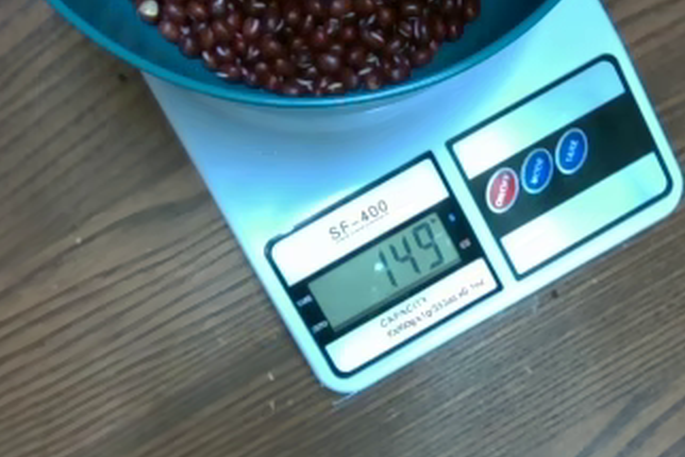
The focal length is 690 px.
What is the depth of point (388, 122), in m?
0.24
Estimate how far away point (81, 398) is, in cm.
25.6
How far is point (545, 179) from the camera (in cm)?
24.5
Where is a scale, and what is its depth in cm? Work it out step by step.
Position in the image: (418, 205)
Endpoints: (239, 242), (615, 33)
Span in pixels = √((615 - 239)² + (242 - 33)²) = 430 px
True span ≈ 15.1 cm
Depth = focal length · true span / span in pixels = 690 · 15.1 / 430 = 24.2 cm
